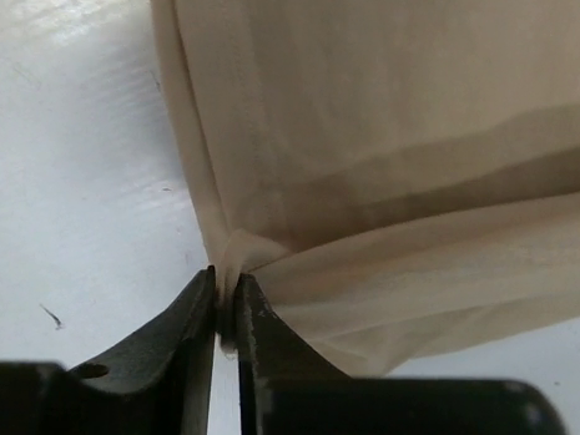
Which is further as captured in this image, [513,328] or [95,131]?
[513,328]

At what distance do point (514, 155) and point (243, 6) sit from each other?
111 mm

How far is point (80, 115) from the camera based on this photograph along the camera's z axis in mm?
154

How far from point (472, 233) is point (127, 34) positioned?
0.461 feet

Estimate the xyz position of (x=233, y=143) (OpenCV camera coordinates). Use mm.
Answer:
(-19, -25, 165)

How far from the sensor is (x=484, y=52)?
16.4 cm

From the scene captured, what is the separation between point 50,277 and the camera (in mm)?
183

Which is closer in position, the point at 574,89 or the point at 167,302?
the point at 574,89

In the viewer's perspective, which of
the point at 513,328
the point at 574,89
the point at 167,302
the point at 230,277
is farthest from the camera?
the point at 513,328

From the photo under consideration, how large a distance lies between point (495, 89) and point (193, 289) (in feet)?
0.403

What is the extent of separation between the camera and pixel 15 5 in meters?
0.135

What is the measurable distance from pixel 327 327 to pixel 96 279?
0.094 m

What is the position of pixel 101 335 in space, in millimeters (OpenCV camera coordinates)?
(-81, 51, 201)

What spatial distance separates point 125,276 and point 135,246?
0.015 meters

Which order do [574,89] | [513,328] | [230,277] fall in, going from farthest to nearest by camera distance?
[513,328] > [574,89] > [230,277]

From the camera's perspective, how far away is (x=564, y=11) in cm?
16.1

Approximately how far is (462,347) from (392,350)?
0.033 m

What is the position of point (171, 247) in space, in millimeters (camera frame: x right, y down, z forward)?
(-46, 11, 184)

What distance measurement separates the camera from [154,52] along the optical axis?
148 millimetres

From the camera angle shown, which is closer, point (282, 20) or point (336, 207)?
point (282, 20)

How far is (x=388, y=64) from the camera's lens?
16.1 cm

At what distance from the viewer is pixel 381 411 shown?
0.108 feet

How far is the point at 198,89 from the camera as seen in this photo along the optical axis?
0.505 feet
